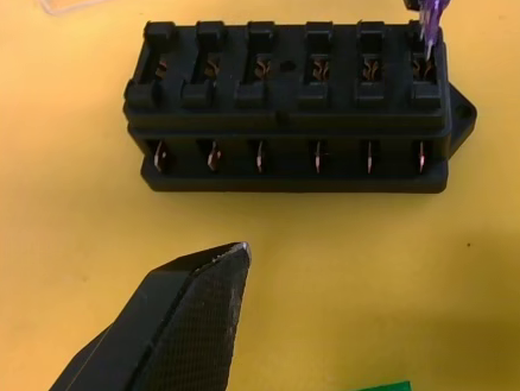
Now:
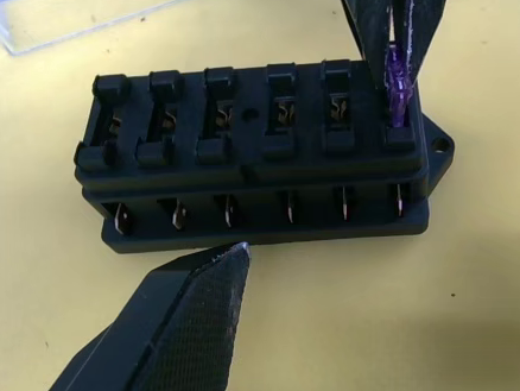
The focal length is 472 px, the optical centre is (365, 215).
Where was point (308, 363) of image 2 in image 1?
[332, 301]
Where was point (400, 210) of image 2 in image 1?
[421, 167]
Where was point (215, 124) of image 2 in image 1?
[254, 74]
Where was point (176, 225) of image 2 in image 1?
[211, 166]
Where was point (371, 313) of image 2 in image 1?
[391, 258]
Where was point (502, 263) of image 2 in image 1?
[515, 216]
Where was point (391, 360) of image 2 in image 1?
[410, 301]
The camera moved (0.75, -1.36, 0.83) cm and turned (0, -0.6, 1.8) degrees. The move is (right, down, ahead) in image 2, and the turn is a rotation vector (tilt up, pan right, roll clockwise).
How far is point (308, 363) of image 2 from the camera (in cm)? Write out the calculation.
In image 1: (332, 301)
Lens distortion: small
Corrected for the turn = (332, 301) rotated by (0, 0.6, -1.8) degrees = (340, 302)
Parallax in y = 302 - 363 = -61 px
Pixels from centre = 302 - 215 = 87 px
Depth = (focal length · move down - pixels from centre · move ahead) / parallax = (472 · (-1.36) - 87 · 0.83) / (-61) = (-641.92 - 72.21) / (-61) = -714.13 / (-61) = 11.7 cm
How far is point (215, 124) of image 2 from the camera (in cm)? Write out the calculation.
In image 1: (254, 74)
Lens distortion: small
Corrected for the turn = (254, 74) rotated by (0, 0.6, -1.8) degrees = (255, 78)
Parallax in y = 78 - 124 = -46 px
Pixels from centre = 78 - 215 = -137 px
Depth = (focal length · move down - pixels from centre · move ahead) / parallax = (472 · (-1.36) - (-137) · 0.83) / (-46) = (-641.92 - (-113.71)) / (-46) = -528.21 / (-46) = 11.5 cm
